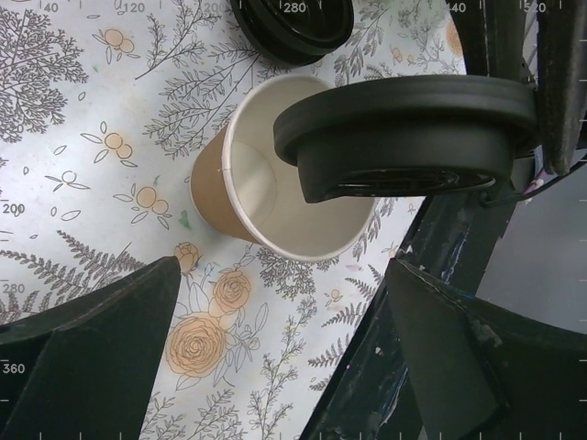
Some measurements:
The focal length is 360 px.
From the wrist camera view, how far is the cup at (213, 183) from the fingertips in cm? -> The fingertips are 5.3 centimetres from the cup at (213, 183).
